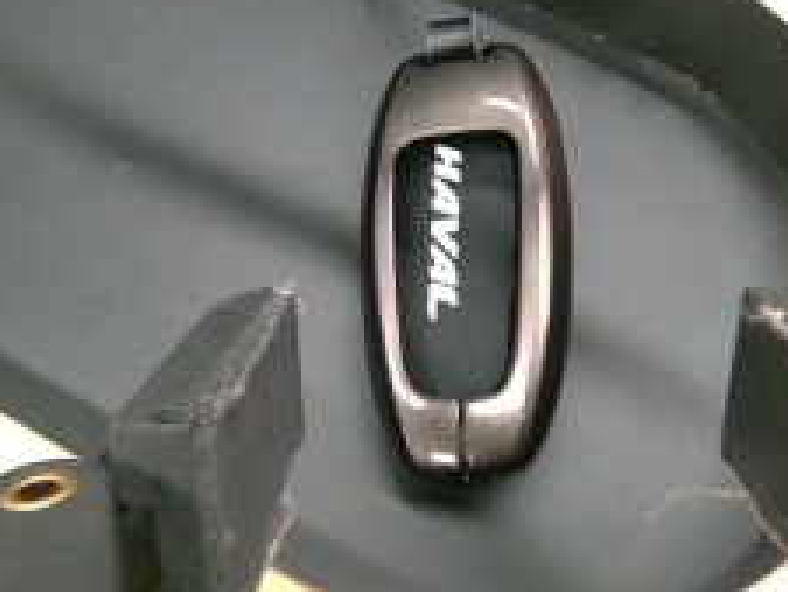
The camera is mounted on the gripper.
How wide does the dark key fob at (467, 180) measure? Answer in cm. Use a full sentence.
A grasp on the dark key fob at (467, 180) requires a jaw opening of about 3.9 centimetres.
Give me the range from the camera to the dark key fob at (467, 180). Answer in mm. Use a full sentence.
The distance between the lens and the dark key fob at (467, 180) is 151 millimetres.
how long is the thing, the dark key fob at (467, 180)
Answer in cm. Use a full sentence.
At full length, the dark key fob at (467, 180) measures close to 9.4 centimetres.
